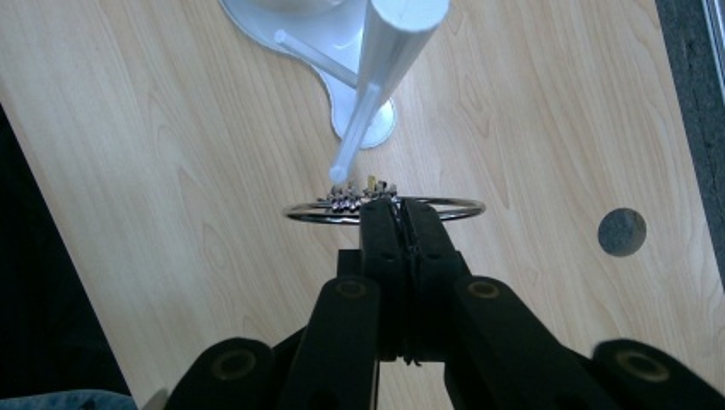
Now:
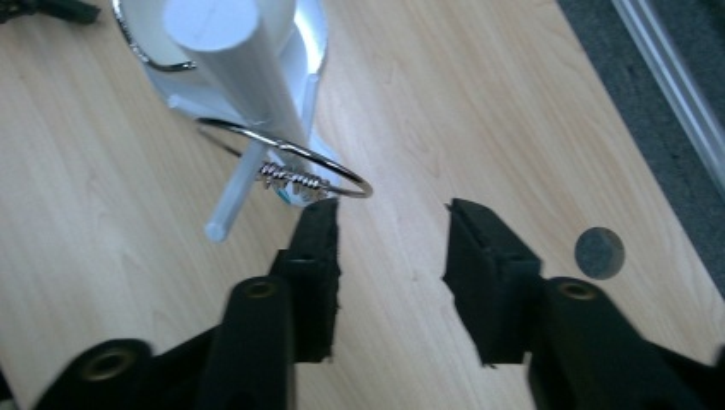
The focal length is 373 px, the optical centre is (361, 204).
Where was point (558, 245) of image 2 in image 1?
[585, 219]
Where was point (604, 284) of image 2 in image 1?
[617, 262]
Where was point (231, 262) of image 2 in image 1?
[279, 189]
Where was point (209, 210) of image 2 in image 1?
[263, 137]
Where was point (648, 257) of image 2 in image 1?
[667, 242]
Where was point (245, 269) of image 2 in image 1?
[291, 196]
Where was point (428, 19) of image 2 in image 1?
out of view
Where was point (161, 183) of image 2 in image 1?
[220, 104]
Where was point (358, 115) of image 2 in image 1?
[419, 63]
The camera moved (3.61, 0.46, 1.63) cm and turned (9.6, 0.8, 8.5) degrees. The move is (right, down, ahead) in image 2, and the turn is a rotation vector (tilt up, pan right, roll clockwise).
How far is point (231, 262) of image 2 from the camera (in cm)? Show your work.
Same point in image 1: (279, 189)
Lens distortion: small
With the camera's turn undone = (279, 189) rotated by (-9.6, -0.8, -8.5) degrees = (276, 264)
Shift in x = 276 - 231 = 45 px
Pixels from centre = 276 - 361 = -85 px
Depth = (focal length * move right - pixels from centre * move ahead) / shift = (373 * 3.61 - (-85) * 1.63) / 45 = (1346.53 - (-138.55)) / 45 = 1485.08 / 45 = 33.0 cm
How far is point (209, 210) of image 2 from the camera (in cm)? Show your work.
Same point in image 1: (263, 137)
Lens distortion: small
With the camera's turn undone = (263, 137) rotated by (-9.6, -0.8, -8.5) degrees = (255, 215)
Shift in x = 255 - 209 = 46 px
Pixels from centre = 255 - 361 = -106 px
Depth = (focal length * move right - pixels from centre * move ahead) / shift = (373 * 3.61 - (-106) * 1.63) / 46 = (1346.53 - (-172.78)) / 46 = 1519.31 / 46 = 33.0 cm
